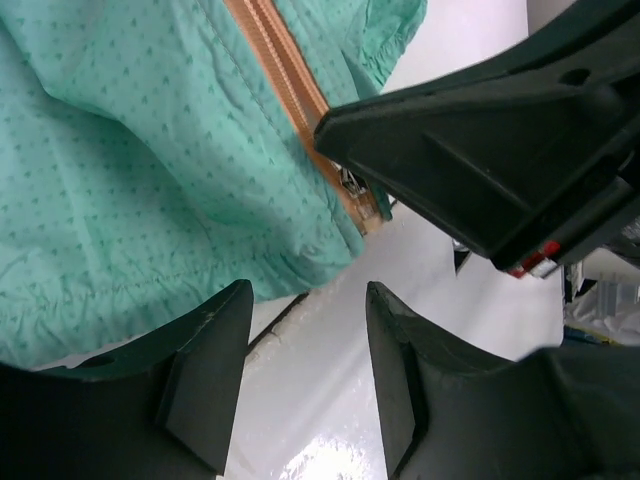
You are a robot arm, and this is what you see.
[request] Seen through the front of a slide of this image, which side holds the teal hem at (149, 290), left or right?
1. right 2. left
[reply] 2
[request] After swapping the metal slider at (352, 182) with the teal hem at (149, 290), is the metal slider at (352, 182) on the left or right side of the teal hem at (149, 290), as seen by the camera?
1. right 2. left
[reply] 2
